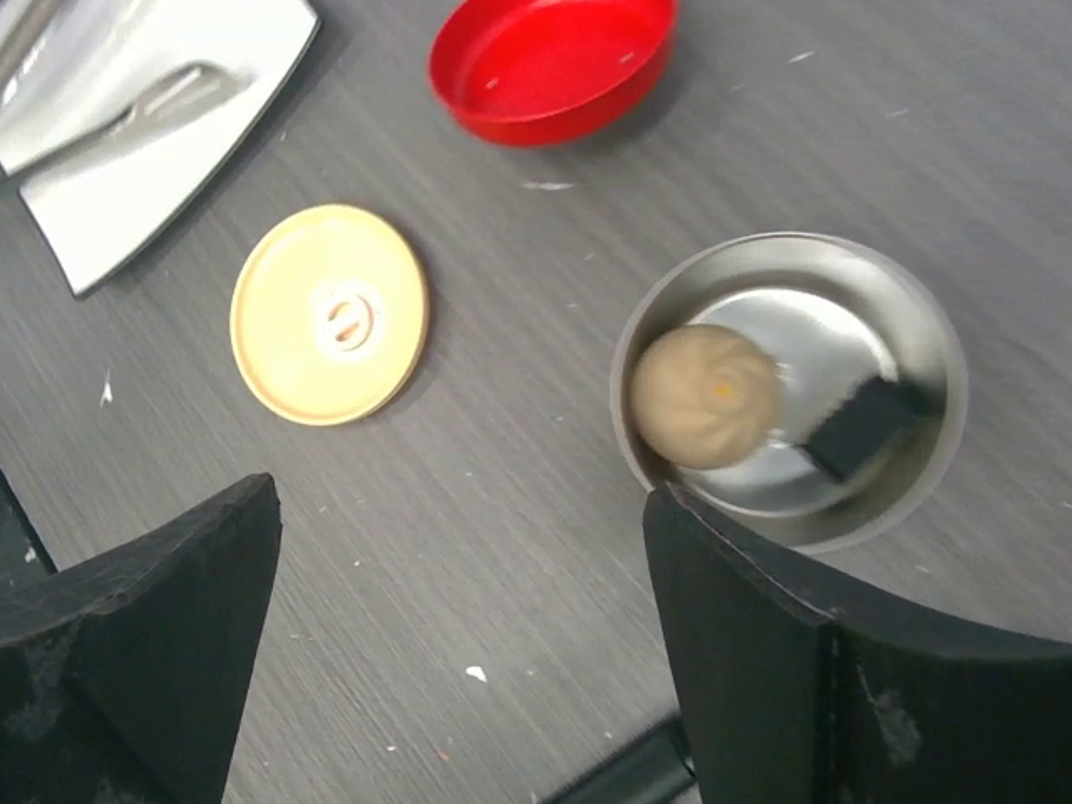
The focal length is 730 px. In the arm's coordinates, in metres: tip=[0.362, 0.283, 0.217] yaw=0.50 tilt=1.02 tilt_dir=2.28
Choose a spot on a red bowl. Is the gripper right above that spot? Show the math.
Red bowl: at (543, 66)
Where the gripper would land: (599, 493)
Error right in the image ≈ -0.020 m
Error up in the image ≈ 0.208 m
Image right, in the arm's axes = (cos(yaw), sin(yaw)) = (cos(0.50), sin(0.50)) = (0.878, 0.479)
Image up, in the arm's axes = (-sin(yaw), cos(yaw)) = (-0.479, 0.878)
Move = error right × image right + error up × image up = -0.020 × (0.878, 0.479) + 0.208 × (-0.479, 0.878) = (-0.117, 0.173) m
Goal = tip + move = (0.362, 0.283) + (-0.117, 0.173) = (0.245, 0.456) m
Length of the move = √((-0.117)² + 0.173²) = 0.209 m
Lined up (within 0.02 m)? 0.209 ≥ 0.02, so no
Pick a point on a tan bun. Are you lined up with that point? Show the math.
Tan bun: at (706, 392)
Where the gripper would land: (599, 493)
Error right in the image ≈ 0.049 m
Error up in the image ≈ 0.039 m
Image right, in the arm's axes = (cos(yaw), sin(yaw)) = (cos(0.50), sin(0.50)) = (0.878, 0.479)
Image up, in the arm's axes = (-sin(yaw), cos(yaw)) = (-0.479, 0.878)
Move = error right × image right + error up × image up = 0.049 × (0.878, 0.479) + 0.039 × (-0.479, 0.878) = (0.024, 0.058) m
Goal = tip + move = (0.362, 0.283) + (0.024, 0.058) = (0.386, 0.341) m
Length of the move = √(0.024² + 0.058²) = 0.063 m
Lined up (within 0.02 m)? 0.063 ≥ 0.02, so no
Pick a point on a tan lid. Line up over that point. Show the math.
Tan lid: at (332, 292)
Where the gripper would land: (599, 493)
Error right in the image ≈ -0.136 m
Error up in the image ≈ 0.106 m
Image right, in the arm's axes = (cos(yaw), sin(yaw)) = (cos(0.50), sin(0.50)) = (0.878, 0.479)
Image up, in the arm's axes = (-sin(yaw), cos(yaw)) = (-0.479, 0.878)
Move = error right × image right + error up × image up = -0.136 × (0.878, 0.479) + 0.106 × (-0.479, 0.878) = (-0.170, 0.028) m
Goal = tip + move = (0.362, 0.283) + (-0.170, 0.028) = (0.192, 0.311) m
Length of the move = √((-0.170)² + 0.028²) = 0.172 m
Lined up before moving (within 0.02 m)? 0.172 ≥ 0.02, so no
